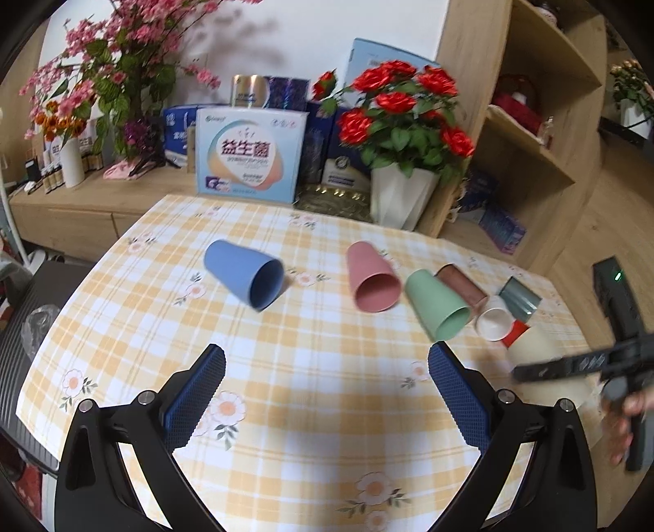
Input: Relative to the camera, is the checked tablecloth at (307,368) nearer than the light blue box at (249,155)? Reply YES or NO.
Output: YES
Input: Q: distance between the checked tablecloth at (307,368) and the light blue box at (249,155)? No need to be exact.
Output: around 51 centimeters
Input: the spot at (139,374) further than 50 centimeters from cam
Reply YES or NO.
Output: NO
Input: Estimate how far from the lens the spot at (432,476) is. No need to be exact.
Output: around 19 centimeters
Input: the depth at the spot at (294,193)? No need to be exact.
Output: around 63 centimeters
